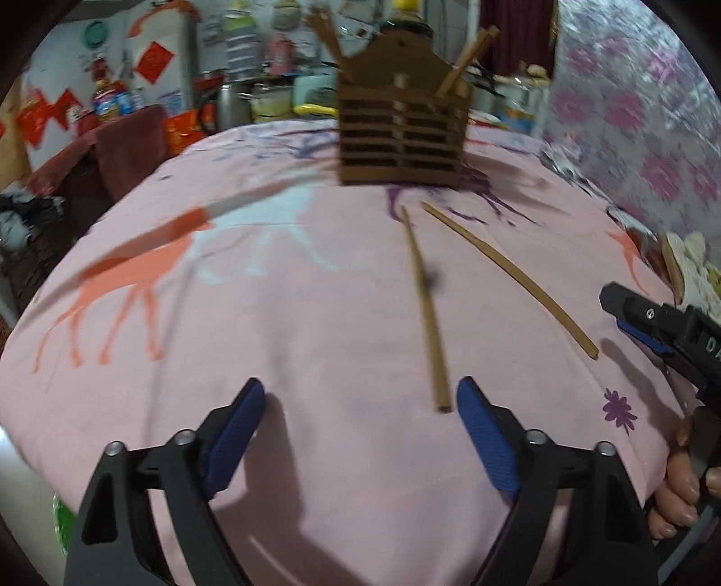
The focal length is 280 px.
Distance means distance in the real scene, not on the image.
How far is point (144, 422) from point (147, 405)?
0.034 ft

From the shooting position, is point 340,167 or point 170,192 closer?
point 340,167

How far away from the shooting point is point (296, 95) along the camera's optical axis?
2.396 ft

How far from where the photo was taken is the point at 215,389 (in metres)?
0.121

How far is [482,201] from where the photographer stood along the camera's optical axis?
0.274 meters

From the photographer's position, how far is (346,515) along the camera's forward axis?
0.085m

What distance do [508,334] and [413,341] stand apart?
0.061 metres

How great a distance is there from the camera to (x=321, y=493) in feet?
0.300

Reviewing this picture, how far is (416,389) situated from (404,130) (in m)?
0.259

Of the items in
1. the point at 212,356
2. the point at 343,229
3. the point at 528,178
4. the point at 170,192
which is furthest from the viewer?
the point at 528,178

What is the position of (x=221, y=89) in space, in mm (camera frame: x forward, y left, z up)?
(675, 508, 786)

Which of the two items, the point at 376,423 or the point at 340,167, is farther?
the point at 340,167

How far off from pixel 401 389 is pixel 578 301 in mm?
164

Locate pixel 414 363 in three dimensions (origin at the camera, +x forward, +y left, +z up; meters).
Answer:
(0.137, -0.026, -0.029)

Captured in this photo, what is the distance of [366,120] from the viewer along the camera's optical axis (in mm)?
243

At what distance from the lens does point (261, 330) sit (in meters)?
0.149

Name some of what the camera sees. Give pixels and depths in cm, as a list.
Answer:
- wooden holder (400, 135): 25.4 cm
- pink tablecloth (293, 342): 14.5 cm

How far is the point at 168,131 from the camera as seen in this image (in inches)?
52.65
